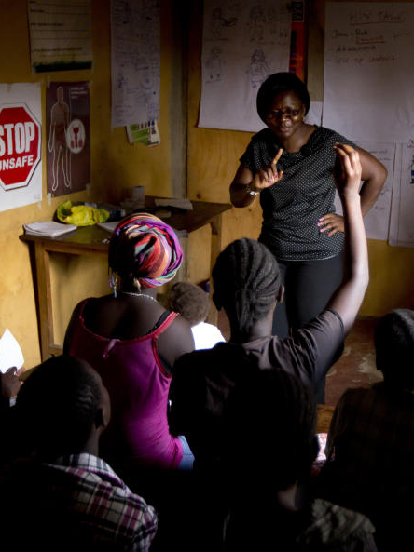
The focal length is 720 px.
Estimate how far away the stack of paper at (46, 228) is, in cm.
347.1
